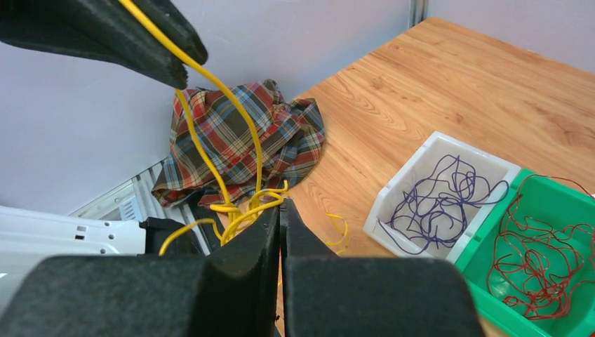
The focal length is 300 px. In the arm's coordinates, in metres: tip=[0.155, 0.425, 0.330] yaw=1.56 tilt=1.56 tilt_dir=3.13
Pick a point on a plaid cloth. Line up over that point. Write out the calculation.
Plaid cloth: at (290, 126)
Going straight down, the gripper lands at: (282, 206)
Offset right in the picture ≈ -0.053 m, after correcting for the viewing angle (in raw pixels, the point is right of the landing spot)
Offset up in the picture ≈ 0.305 m
Picture right, in the arm's axes = (cos(yaw), sin(yaw)) = (cos(1.56), sin(1.56)) = (0.011, 1.000)
Picture up, in the arm's axes = (-sin(yaw), cos(yaw)) = (-1.000, 0.011)
Move = offset right * picture right + offset up * picture up = -0.053 * (0.011, 1.000) + 0.305 * (-1.000, 0.011) = (-0.306, -0.050) m
New position = tip + move = (0.155, 0.425) + (-0.306, -0.050) = (-0.151, 0.375) m
Length of the move = sqrt((-0.306)^2 + (-0.050)^2) = 0.310 m
Lined up already (within 0.02 m)? 0.310 >= 0.02, so no
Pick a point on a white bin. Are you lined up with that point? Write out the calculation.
White bin: at (495, 168)
Going straight down, the gripper lands at: (282, 206)
Offset right in the picture ≈ 0.226 m
Offset up in the picture ≈ 0.175 m
Picture right, in the arm's axes = (cos(yaw), sin(yaw)) = (cos(1.56), sin(1.56)) = (0.011, 1.000)
Picture up, in the arm's axes = (-sin(yaw), cos(yaw)) = (-1.000, 0.011)
Move = offset right * picture right + offset up * picture up = 0.226 * (0.011, 1.000) + 0.175 * (-1.000, 0.011) = (-0.173, 0.228) m
New position = tip + move = (0.155, 0.425) + (-0.173, 0.228) = (-0.018, 0.653) m
Length of the move = sqrt((-0.173)^2 + 0.228^2) = 0.286 m
Lined up (within 0.02 m)? 0.286 >= 0.02, so no
